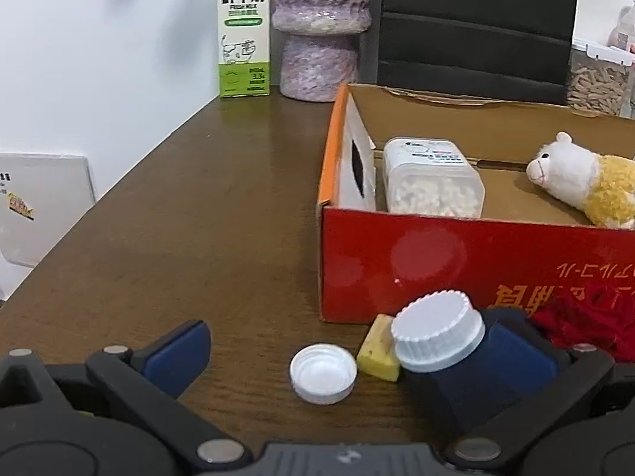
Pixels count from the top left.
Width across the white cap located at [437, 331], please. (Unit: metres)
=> 0.040 m
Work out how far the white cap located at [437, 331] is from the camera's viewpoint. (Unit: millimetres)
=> 175 mm
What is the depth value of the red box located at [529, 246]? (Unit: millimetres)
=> 196 mm
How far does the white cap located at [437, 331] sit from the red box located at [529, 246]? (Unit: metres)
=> 0.062 m
